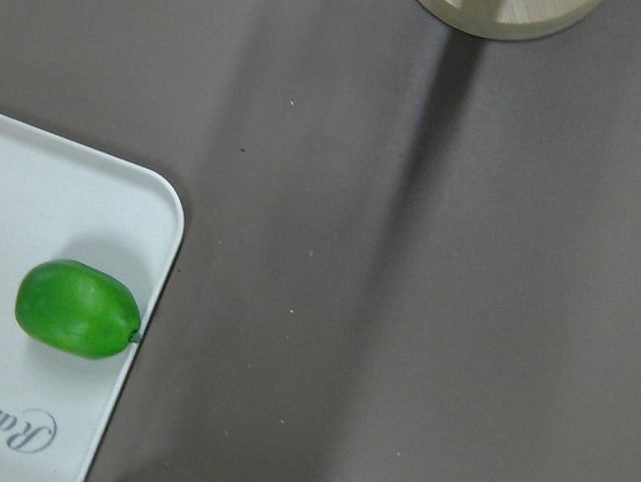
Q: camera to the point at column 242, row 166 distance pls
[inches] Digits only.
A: 13.2
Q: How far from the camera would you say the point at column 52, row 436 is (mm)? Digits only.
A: 313
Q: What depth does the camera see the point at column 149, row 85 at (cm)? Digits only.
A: 34.4
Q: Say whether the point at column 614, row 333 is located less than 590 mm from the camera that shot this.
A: Yes
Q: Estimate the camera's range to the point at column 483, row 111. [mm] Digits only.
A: 335
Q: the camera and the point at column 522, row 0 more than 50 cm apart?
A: No
